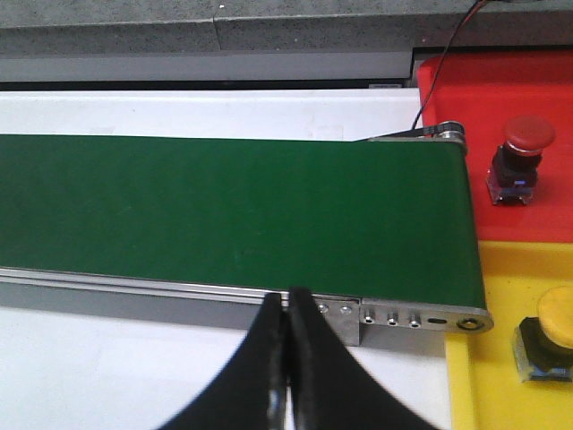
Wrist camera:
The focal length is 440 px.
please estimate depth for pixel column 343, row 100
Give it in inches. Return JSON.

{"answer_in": 20.9}

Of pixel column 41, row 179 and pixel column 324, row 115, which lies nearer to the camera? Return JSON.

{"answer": "pixel column 41, row 179"}

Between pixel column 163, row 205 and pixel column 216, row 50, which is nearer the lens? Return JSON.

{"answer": "pixel column 163, row 205"}

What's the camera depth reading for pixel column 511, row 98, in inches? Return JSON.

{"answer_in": 19.4}

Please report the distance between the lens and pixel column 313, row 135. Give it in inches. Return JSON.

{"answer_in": 19.5}

